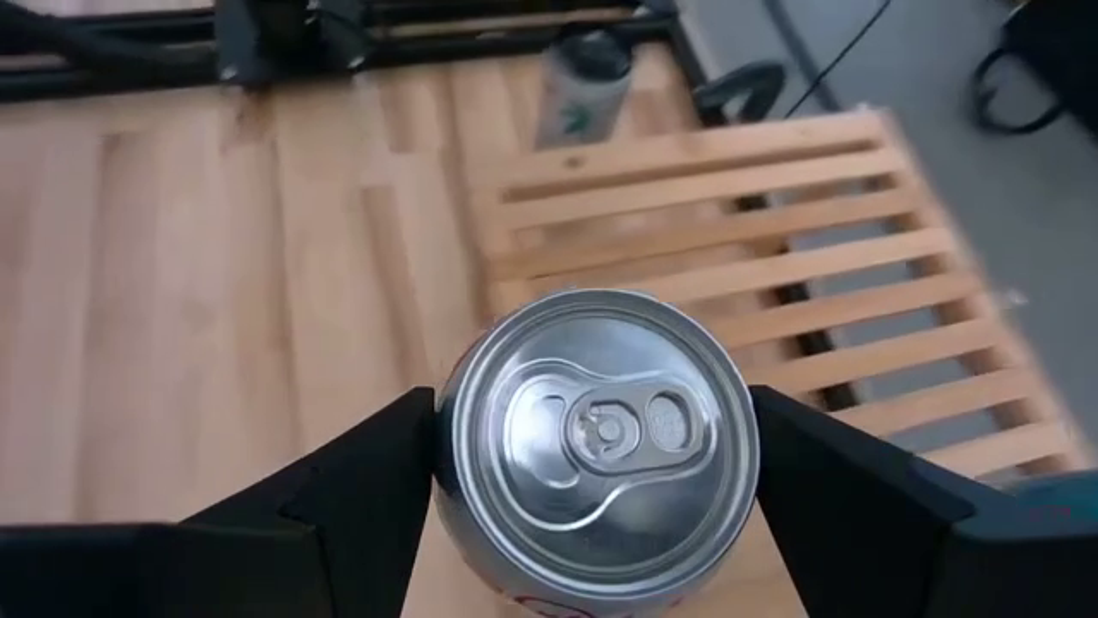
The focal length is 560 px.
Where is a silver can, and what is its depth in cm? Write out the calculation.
Location: (601, 435)
Edge pixels: (441, 454), (757, 454)
Size in the image = 757 − 441 = 316 px
True size ≈ 5.4 cm
Distance = focal length × true size / size in the image = 560 × 5.4 / 316 = 9.6 cm
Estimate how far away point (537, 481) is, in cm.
9.3
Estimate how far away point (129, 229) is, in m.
0.430
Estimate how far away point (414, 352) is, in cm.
41.5
